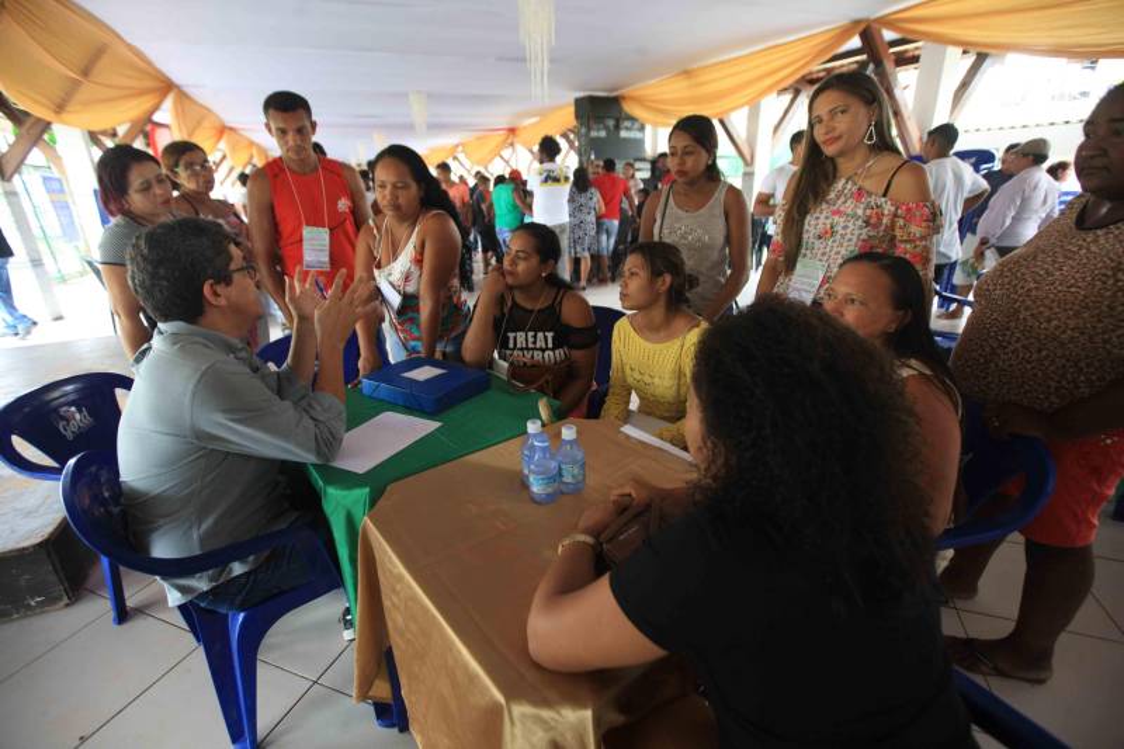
- Report the longest visible dimension of the blue folder.
- 1.3 feet
- Determine the physical width of the woman with long dark hair at (776, 551).
- 1.7 feet
- need width of the man with glasses in gray shirt at (228, 412)
- 1.7 feet
